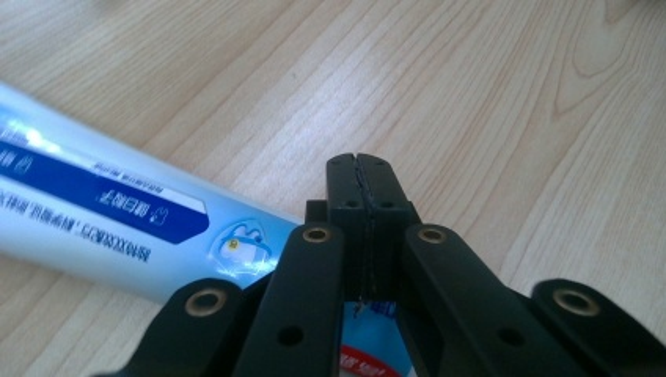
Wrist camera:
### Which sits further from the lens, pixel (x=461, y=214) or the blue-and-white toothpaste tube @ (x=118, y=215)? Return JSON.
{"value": "pixel (x=461, y=214)"}

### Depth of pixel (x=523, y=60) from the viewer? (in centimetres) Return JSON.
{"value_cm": 16.6}

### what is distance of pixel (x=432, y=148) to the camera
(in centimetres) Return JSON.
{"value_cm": 14.6}

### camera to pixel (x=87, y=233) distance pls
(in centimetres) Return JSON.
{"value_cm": 9.9}

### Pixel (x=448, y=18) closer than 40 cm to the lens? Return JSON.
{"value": true}

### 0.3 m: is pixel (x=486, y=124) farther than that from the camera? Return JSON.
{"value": false}

